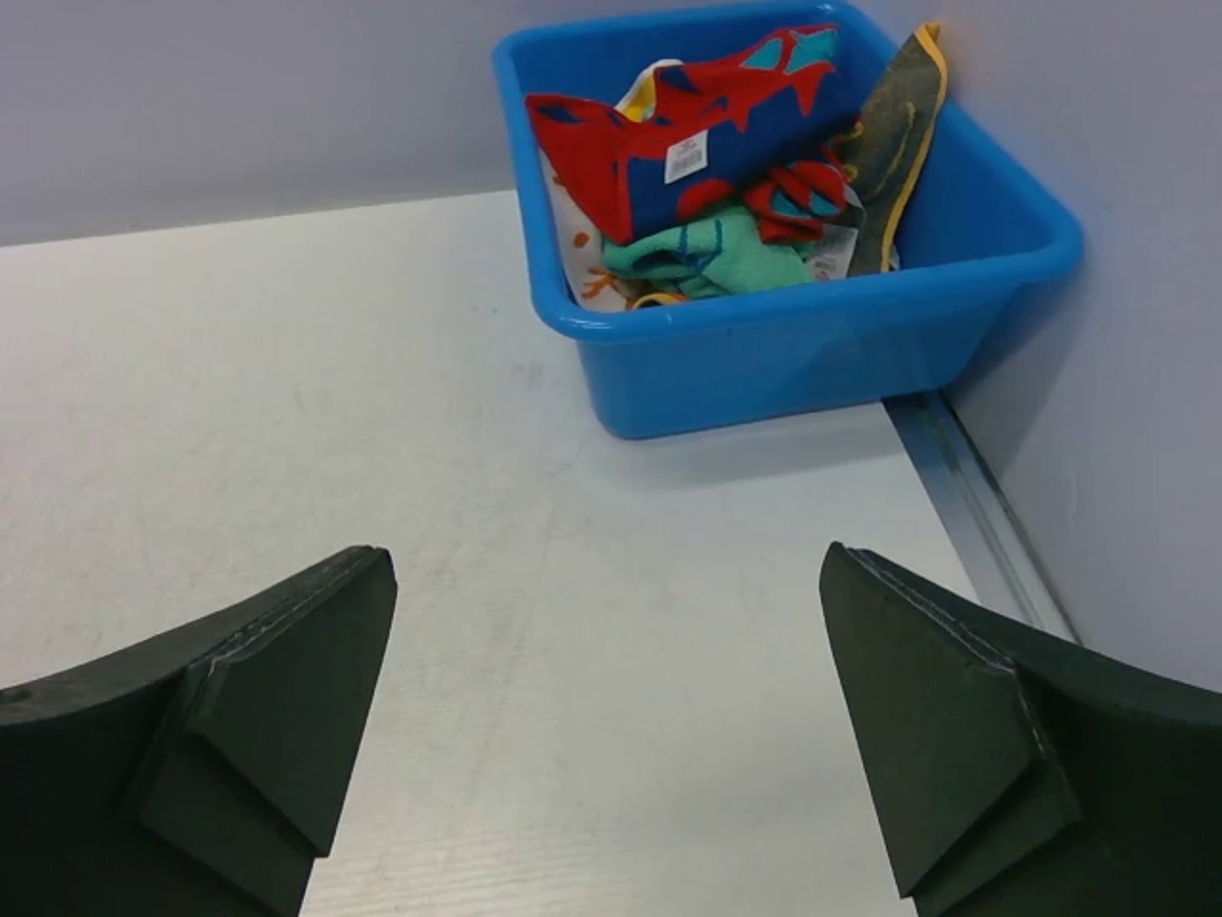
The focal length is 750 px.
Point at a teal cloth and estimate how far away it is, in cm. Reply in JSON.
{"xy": [715, 256], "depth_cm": 48.4}
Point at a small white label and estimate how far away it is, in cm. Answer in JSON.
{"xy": [690, 153], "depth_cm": 49.7}
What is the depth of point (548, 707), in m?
0.381
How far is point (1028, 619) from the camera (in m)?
0.427
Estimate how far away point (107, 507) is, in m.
0.469
